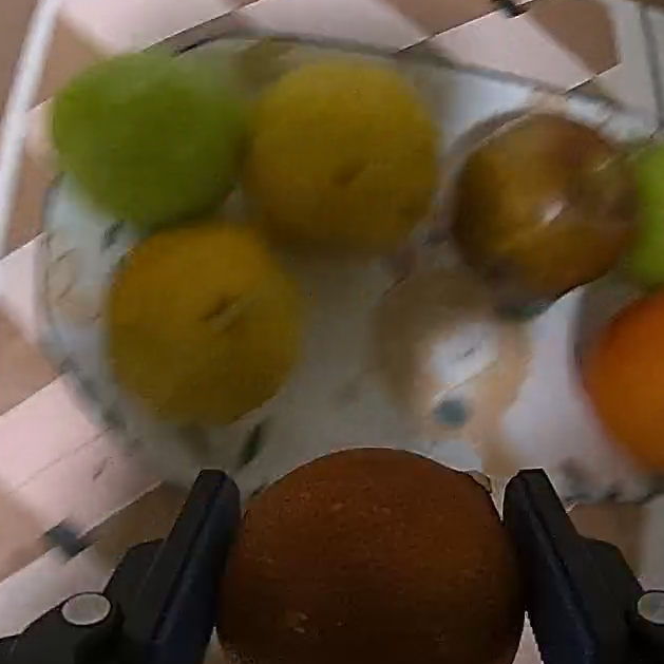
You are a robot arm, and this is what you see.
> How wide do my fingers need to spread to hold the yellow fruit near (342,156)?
5.6 cm
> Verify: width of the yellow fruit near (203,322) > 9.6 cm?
no
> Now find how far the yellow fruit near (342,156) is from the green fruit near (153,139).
5.3 cm
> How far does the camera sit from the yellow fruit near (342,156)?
17.8 cm
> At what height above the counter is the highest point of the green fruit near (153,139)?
6.7 cm
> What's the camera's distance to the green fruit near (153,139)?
16.6 cm
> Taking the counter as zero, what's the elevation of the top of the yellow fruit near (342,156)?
6.5 cm
